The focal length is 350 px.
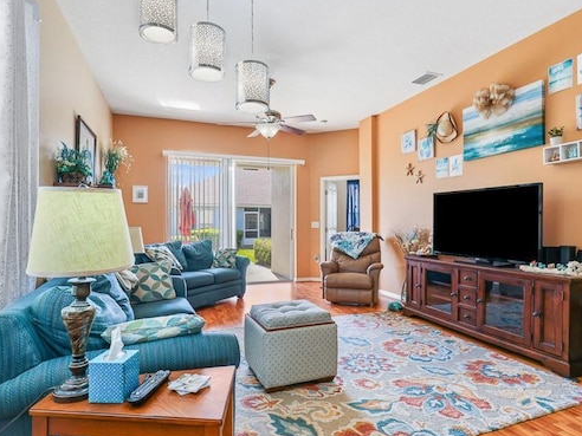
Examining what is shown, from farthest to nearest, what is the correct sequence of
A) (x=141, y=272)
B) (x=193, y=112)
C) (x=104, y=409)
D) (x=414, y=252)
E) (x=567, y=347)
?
1. (x=193, y=112)
2. (x=414, y=252)
3. (x=141, y=272)
4. (x=567, y=347)
5. (x=104, y=409)

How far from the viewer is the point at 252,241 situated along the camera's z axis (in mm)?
8838

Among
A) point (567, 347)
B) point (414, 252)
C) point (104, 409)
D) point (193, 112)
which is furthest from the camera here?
point (193, 112)

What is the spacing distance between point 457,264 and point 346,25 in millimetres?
2619

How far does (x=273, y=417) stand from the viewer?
2131 millimetres

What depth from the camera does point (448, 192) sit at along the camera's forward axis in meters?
4.09

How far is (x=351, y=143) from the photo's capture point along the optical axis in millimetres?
6839

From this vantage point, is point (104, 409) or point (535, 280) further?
point (535, 280)

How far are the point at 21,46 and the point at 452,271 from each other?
395 cm

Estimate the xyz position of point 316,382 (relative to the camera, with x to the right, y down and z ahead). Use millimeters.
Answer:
(190, 1227, 2596)

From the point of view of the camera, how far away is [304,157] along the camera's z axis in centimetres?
713

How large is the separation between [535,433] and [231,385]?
182cm

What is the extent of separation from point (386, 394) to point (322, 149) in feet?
17.6

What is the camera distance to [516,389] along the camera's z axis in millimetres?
2486

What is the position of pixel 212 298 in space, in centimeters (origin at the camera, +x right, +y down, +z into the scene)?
(-111, 113, 491)

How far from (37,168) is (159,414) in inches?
70.8

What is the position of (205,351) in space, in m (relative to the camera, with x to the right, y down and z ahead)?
(-0.41, 0.64, 1.66)

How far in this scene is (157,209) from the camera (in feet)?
20.0

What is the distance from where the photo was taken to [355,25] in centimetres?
320

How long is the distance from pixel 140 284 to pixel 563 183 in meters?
4.00

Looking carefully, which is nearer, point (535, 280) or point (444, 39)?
point (535, 280)

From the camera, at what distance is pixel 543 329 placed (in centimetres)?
284

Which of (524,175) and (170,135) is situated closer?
(524,175)
